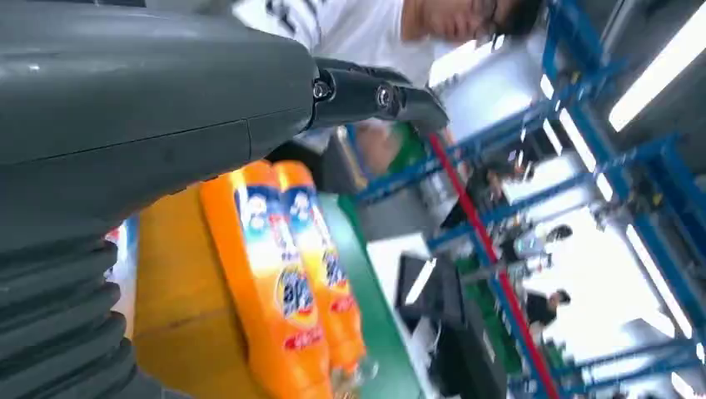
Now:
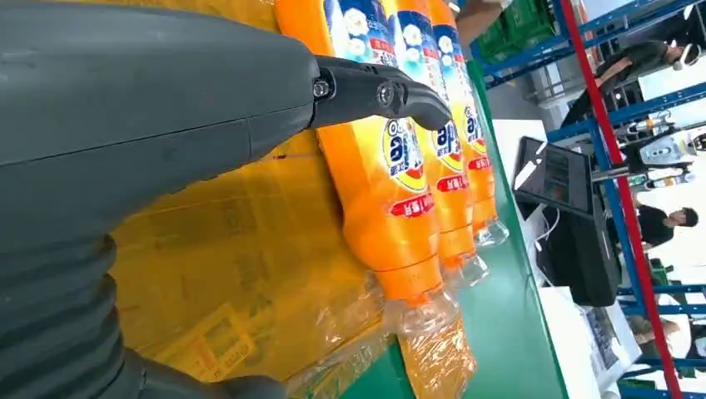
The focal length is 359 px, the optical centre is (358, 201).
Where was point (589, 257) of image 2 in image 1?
[474, 363]
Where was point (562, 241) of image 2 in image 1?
[448, 350]
